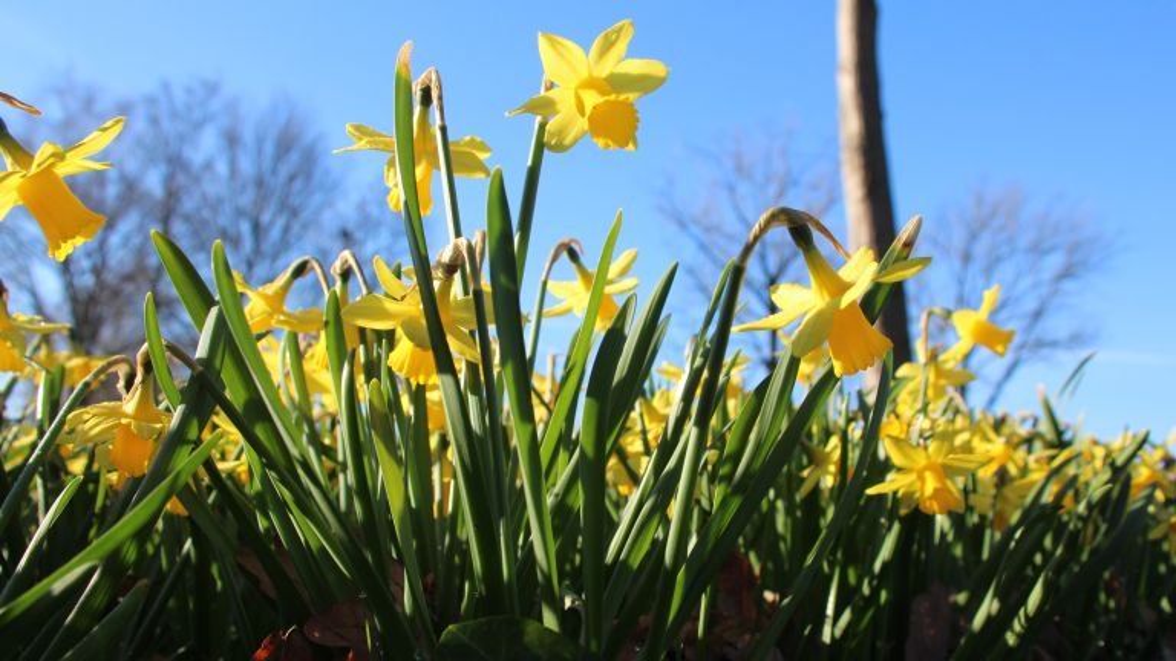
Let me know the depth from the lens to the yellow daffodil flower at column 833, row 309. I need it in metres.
Approximately 0.422 m.

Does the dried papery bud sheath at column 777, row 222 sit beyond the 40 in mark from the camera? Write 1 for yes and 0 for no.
0

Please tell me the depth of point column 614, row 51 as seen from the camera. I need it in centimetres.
Roughly 45.9 cm.

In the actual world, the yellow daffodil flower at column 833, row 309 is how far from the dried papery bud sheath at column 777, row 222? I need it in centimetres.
Best guess: 3.9 cm.

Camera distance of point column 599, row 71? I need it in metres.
0.459 m from the camera.

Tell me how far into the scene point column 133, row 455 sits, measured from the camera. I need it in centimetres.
The camera is 43.4 cm from point column 133, row 455.

